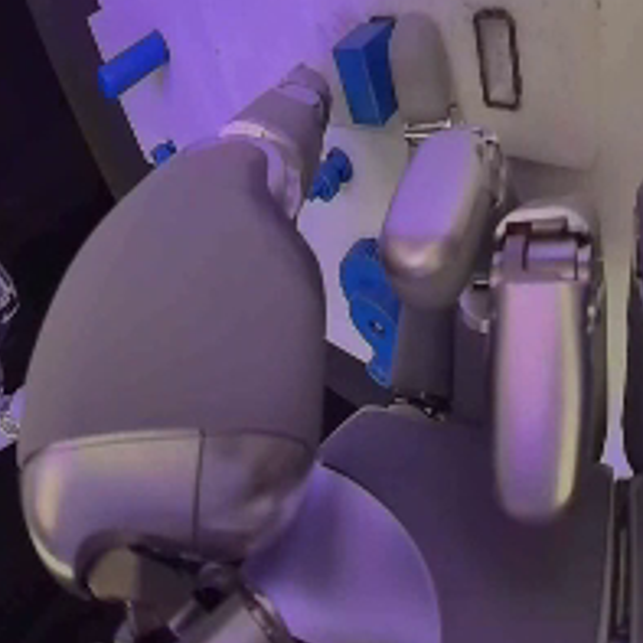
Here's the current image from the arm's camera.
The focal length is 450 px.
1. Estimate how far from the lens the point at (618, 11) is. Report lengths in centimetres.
8.0 centimetres.
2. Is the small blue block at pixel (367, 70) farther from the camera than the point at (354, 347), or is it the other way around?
The point at (354, 347).
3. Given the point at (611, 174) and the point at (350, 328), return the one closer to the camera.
The point at (611, 174).
